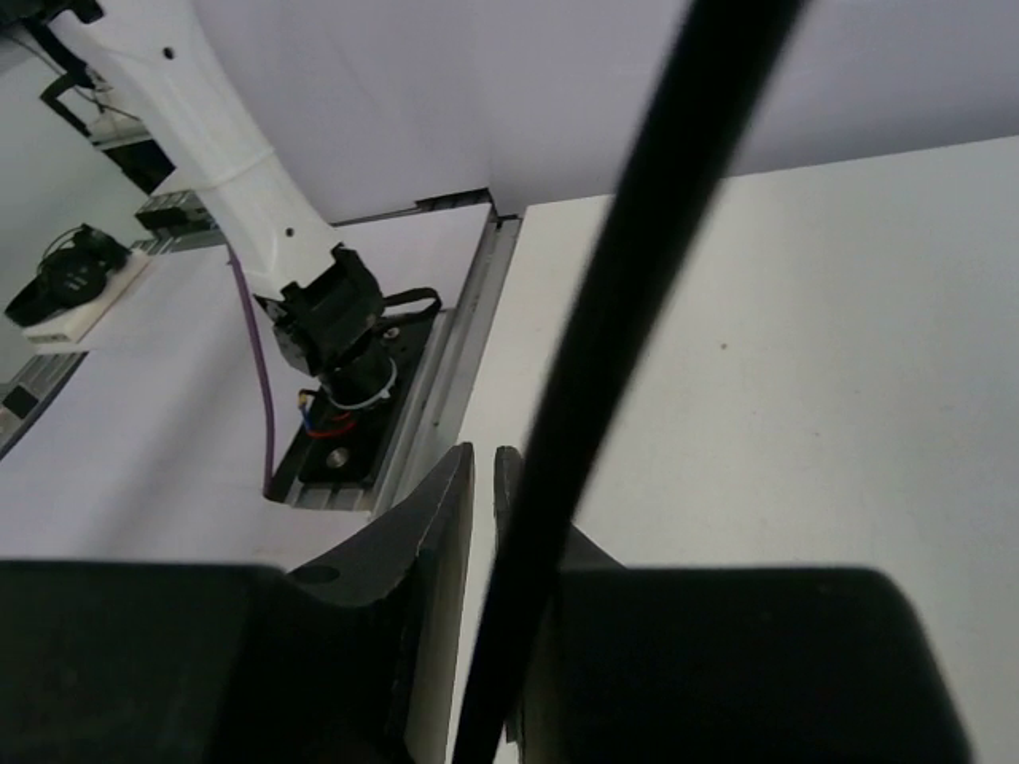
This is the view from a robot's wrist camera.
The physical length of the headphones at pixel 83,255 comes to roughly 15.2 centimetres.
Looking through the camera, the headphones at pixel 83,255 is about 80.7 centimetres away.
